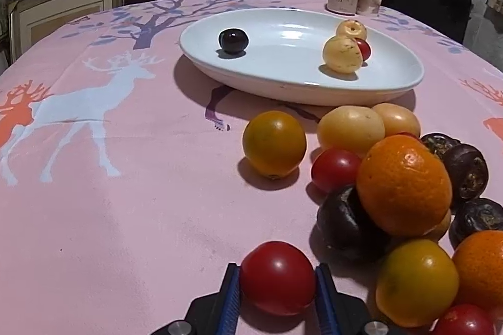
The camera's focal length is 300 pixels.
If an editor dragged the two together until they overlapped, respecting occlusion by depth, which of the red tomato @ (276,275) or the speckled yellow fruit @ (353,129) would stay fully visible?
the red tomato
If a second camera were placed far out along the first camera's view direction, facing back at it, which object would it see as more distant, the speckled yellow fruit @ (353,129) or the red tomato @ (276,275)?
the red tomato
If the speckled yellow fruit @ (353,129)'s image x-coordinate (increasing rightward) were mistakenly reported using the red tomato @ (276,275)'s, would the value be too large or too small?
too small
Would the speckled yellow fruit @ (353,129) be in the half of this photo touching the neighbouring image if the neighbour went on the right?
yes
